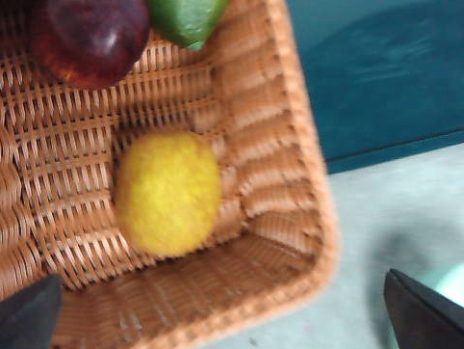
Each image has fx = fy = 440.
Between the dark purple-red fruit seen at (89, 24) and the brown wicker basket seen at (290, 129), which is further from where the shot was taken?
the brown wicker basket

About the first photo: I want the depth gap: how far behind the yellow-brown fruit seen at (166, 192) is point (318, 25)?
0.104 m

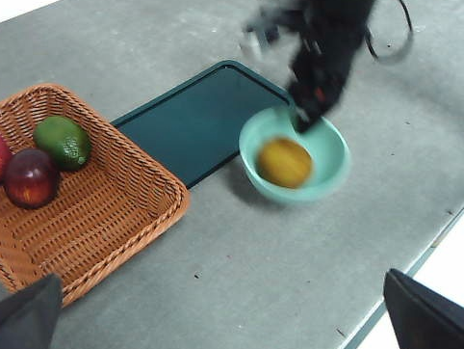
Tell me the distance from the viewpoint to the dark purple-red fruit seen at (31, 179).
0.480 m

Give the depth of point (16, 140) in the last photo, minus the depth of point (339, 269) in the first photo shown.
0.249 m

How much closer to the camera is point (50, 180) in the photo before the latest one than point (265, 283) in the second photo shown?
0.218 m

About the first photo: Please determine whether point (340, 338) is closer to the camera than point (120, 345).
no

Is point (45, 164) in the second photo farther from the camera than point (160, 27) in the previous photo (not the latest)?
yes

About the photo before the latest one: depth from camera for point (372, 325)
0.336 m

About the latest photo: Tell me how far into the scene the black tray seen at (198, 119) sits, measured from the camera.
0.639 m

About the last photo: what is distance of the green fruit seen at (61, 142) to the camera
0.520 m

